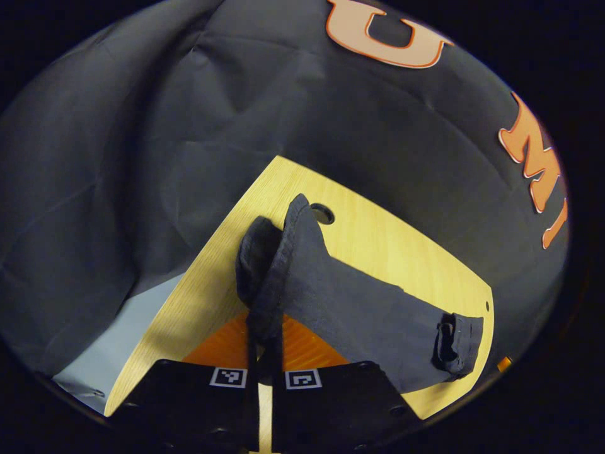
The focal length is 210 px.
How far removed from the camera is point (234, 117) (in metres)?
0.448

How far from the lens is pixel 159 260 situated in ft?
1.928

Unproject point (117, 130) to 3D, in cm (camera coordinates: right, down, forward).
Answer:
(-34.6, -22.7, 22.3)

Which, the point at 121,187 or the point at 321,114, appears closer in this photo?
the point at 121,187

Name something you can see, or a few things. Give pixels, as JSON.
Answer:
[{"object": "cuffs", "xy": [267, 296]}]

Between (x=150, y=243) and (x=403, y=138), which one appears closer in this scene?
(x=403, y=138)

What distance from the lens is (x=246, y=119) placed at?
0.457 m

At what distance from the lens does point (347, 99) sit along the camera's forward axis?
374mm

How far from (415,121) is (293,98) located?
0.298 meters

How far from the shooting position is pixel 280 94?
39.6 centimetres

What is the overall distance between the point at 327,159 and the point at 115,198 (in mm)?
549

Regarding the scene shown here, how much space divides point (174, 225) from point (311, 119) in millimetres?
569

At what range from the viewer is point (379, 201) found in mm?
561

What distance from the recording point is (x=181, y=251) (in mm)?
675

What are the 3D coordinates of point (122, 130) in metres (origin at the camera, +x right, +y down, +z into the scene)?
(-0.344, -0.231, 0.235)

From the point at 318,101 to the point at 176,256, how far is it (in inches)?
30.10

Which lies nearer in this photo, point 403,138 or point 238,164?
point 403,138

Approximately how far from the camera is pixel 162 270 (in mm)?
630
